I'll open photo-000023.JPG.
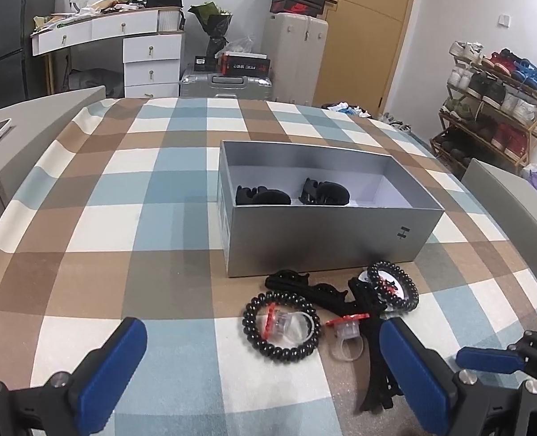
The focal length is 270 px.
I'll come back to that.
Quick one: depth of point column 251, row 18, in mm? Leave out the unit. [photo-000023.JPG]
1604

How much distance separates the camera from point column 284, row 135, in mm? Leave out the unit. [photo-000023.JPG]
433

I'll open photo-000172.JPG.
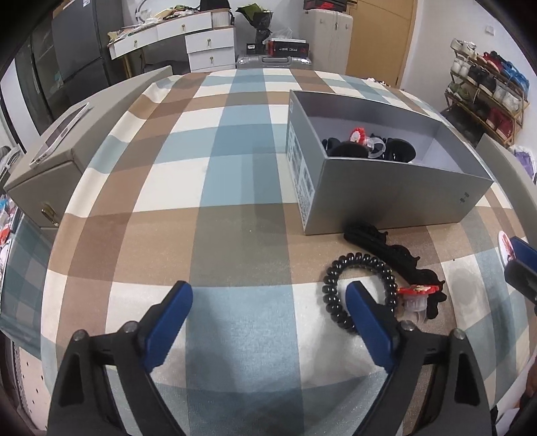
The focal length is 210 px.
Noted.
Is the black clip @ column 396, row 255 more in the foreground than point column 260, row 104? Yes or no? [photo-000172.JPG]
Yes.

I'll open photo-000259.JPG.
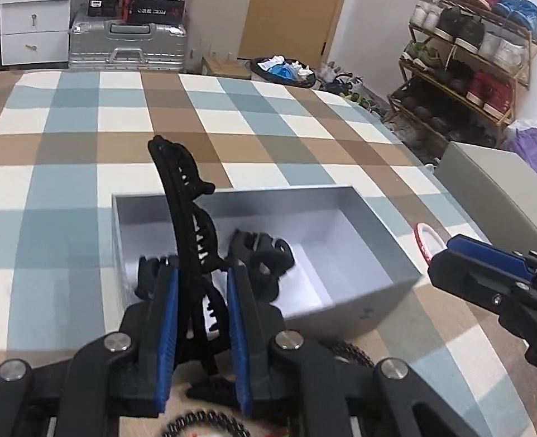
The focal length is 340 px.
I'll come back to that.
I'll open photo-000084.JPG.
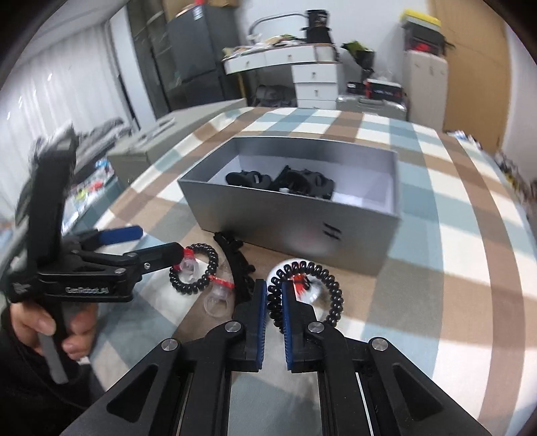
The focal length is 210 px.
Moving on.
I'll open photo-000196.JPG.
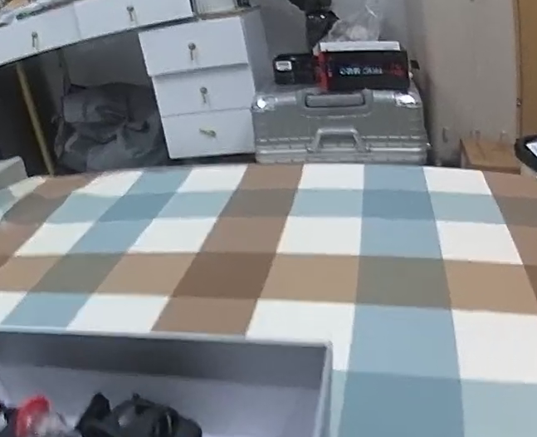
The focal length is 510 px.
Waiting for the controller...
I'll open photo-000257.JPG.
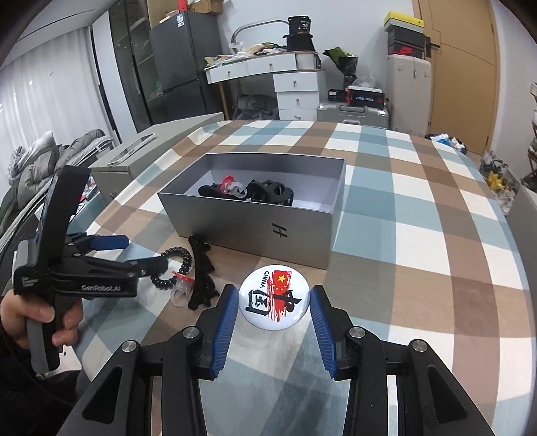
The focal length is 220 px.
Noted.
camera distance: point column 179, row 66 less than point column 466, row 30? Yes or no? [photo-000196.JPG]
No.

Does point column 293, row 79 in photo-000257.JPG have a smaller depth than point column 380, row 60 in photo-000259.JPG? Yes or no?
Yes.

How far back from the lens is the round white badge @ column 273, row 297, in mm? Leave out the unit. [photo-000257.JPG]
116

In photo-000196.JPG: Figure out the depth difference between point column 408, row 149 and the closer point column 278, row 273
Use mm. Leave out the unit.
994

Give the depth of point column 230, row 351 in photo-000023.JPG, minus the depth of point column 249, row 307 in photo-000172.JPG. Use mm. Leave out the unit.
39

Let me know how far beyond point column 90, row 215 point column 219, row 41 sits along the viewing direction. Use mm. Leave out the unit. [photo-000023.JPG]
1304

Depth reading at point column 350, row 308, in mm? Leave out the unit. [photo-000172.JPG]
102

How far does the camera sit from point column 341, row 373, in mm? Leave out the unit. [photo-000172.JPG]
90

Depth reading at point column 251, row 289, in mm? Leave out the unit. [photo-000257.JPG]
121

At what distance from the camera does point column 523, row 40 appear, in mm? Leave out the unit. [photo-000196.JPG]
1780

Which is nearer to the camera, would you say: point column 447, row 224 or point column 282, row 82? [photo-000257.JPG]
point column 447, row 224

